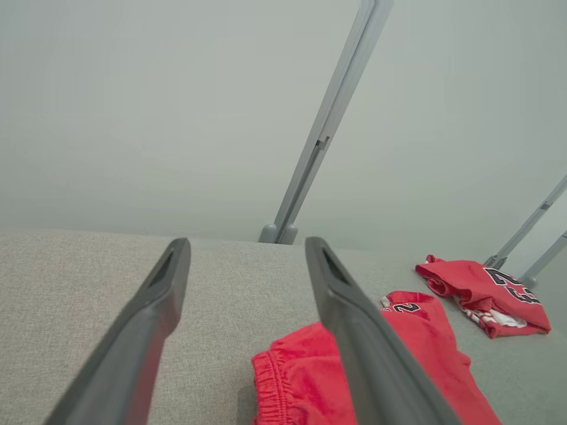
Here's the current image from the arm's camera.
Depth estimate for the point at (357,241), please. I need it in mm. About 972mm
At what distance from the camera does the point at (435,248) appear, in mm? About 1122mm
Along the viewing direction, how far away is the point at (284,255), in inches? About 19in
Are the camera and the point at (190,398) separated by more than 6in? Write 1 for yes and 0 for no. 1
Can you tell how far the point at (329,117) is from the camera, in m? About 0.70m
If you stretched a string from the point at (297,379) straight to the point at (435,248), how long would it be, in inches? About 42in
